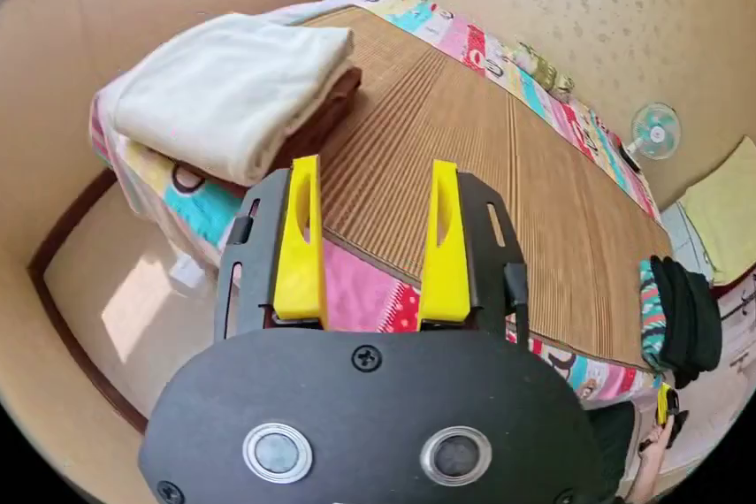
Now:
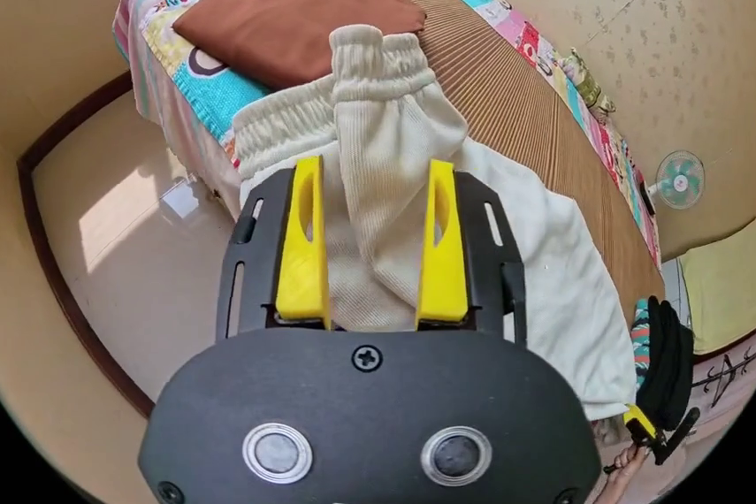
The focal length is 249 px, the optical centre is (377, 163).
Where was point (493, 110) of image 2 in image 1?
[447, 138]
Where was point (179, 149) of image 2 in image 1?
[179, 243]
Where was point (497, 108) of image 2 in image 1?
[450, 135]
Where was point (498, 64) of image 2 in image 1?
[447, 86]
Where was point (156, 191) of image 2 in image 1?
[165, 272]
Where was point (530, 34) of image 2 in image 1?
[475, 37]
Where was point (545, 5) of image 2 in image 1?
[483, 4]
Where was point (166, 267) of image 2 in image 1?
[190, 343]
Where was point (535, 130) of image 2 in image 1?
[492, 141]
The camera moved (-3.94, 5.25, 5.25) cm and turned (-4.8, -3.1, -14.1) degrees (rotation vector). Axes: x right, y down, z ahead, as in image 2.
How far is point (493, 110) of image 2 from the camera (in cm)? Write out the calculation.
Match in image 1: (447, 138)
Lens distortion: too large to triangulate
Depth by eye ≈ 46.8 cm
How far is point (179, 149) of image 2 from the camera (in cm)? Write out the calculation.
Match in image 1: (179, 243)
Lens distortion: too large to triangulate
Depth by eye ≈ 36.3 cm
